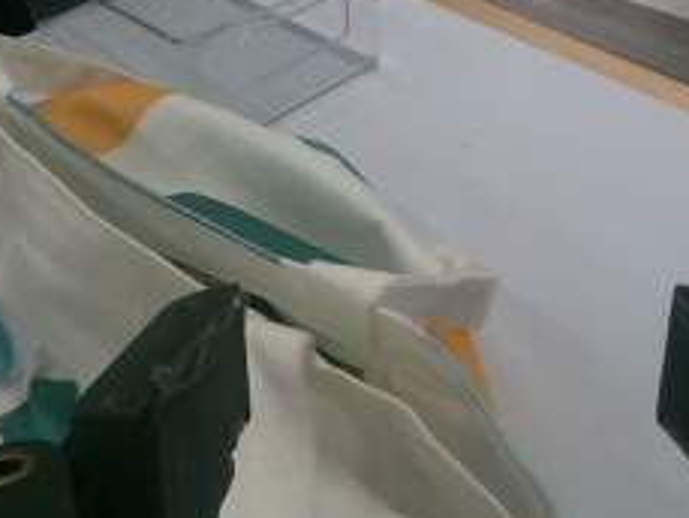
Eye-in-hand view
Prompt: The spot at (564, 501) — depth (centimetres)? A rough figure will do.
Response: Maybe 25 centimetres.

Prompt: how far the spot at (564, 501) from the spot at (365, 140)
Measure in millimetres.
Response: Estimated: 256 millimetres.

